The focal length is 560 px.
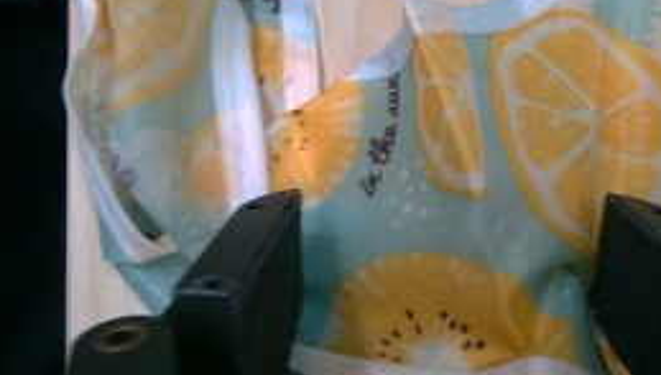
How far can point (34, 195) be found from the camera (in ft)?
0.609

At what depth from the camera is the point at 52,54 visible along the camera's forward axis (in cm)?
20.2

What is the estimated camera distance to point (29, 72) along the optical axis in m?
0.197

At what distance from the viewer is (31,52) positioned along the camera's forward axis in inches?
7.84

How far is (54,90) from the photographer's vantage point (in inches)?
7.83

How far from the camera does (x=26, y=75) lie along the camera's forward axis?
0.644 ft

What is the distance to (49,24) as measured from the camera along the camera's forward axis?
20.5 centimetres

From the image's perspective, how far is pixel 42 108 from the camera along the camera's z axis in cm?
19.5

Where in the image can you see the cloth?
(455, 269)
